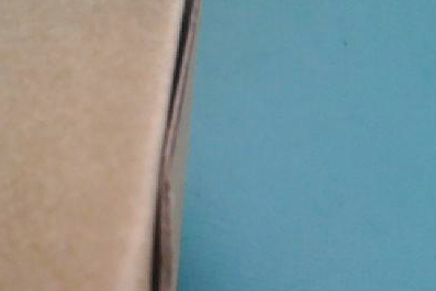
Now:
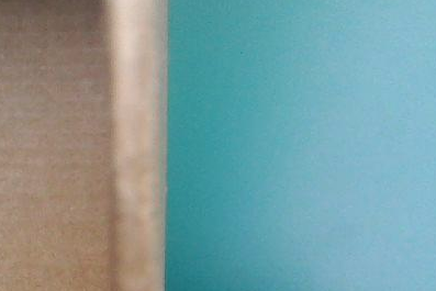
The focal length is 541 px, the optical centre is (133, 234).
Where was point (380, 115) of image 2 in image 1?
out of view
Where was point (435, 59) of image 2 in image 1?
out of view
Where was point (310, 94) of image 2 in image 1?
out of view
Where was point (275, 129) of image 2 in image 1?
out of view
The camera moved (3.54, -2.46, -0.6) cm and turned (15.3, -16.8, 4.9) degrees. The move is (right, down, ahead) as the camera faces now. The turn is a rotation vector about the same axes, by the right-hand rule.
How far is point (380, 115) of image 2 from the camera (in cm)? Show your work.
Match in image 1: out of view, so can't triangulate
Depth ≈ 32.1 cm
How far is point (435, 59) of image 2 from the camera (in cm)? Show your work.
Match in image 1: out of view, so can't triangulate
Depth ≈ 32.0 cm
